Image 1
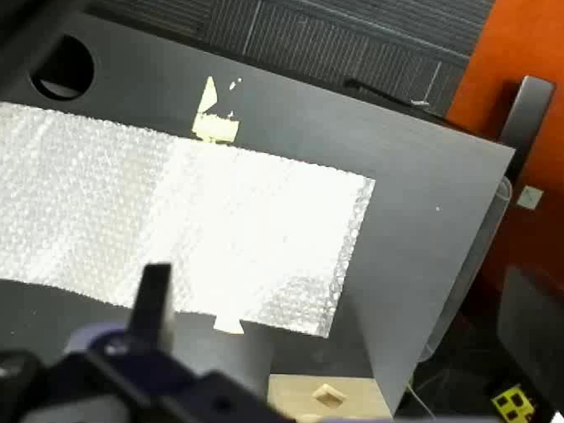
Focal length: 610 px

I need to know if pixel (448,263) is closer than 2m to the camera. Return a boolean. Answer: True
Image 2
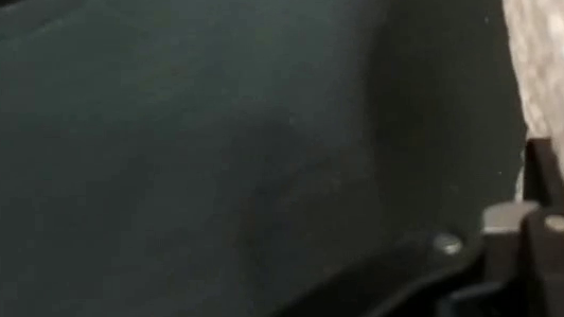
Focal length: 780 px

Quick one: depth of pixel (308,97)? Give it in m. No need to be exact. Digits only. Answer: 0.22
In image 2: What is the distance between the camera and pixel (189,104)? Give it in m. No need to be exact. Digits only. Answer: 0.22
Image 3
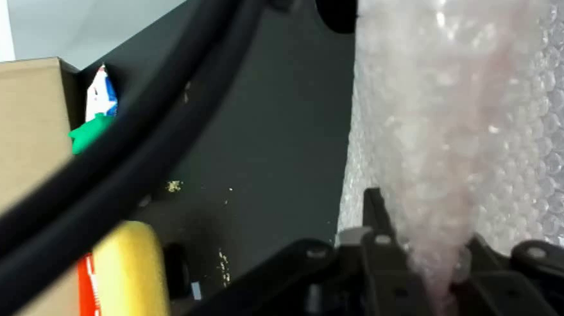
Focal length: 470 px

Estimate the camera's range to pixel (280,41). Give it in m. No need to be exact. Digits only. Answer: 0.41
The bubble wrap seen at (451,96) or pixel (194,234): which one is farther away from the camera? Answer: pixel (194,234)
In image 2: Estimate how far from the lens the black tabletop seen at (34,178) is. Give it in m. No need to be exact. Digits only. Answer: 0.23
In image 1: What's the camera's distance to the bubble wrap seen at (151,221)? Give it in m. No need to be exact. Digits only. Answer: 0.72
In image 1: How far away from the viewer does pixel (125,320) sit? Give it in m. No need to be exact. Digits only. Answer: 0.75
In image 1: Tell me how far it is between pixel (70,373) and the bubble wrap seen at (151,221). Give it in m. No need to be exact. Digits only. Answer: 0.62
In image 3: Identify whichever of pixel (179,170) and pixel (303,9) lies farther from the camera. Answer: pixel (179,170)
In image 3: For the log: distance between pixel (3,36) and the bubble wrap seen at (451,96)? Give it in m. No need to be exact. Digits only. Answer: 1.05
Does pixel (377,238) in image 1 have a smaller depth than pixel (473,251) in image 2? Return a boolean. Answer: False
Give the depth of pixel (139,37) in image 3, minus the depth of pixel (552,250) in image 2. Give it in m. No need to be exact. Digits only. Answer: 0.47
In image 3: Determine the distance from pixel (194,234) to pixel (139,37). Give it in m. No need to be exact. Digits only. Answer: 0.25
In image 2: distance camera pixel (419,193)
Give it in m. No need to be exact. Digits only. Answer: 0.23
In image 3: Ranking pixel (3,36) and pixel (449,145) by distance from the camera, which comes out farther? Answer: pixel (3,36)
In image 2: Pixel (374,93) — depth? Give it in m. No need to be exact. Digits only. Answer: 0.22
